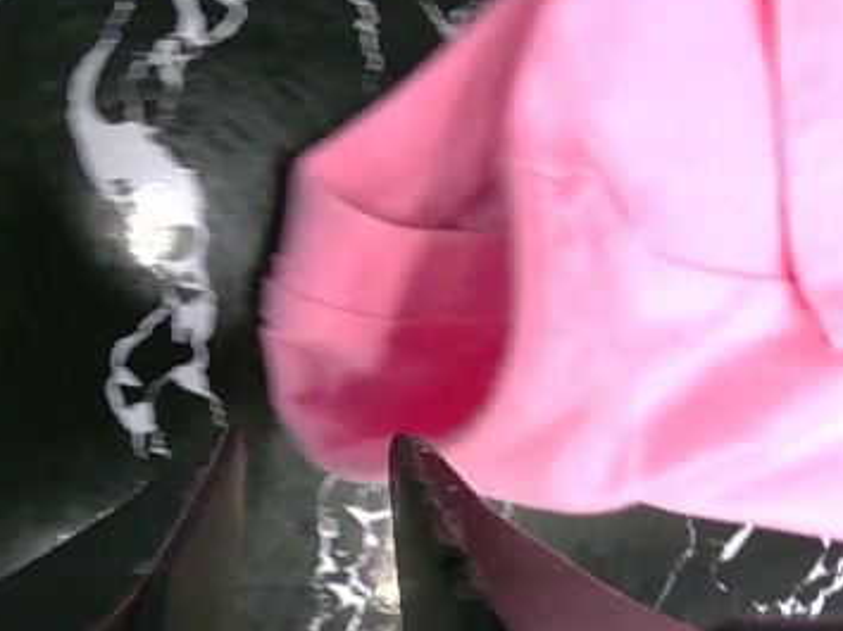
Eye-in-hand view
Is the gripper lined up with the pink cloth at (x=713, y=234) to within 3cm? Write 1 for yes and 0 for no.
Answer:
0
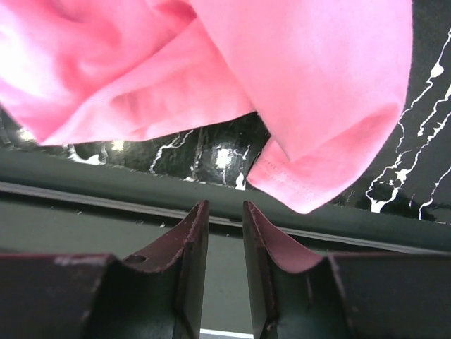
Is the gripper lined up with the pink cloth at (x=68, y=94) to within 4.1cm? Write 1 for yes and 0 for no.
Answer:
0
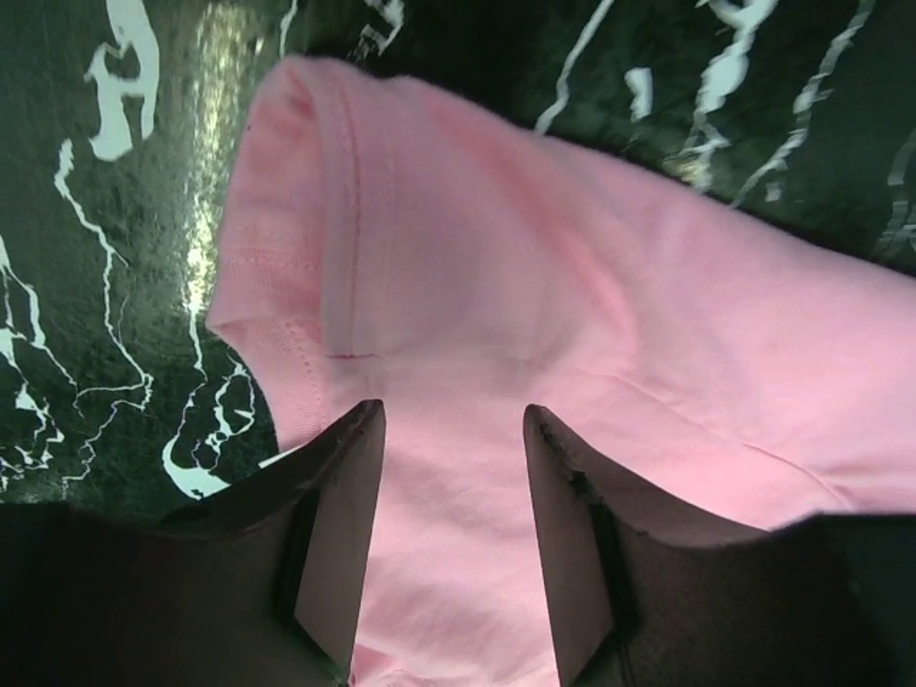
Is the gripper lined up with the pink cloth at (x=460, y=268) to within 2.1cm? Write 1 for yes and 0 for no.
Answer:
0
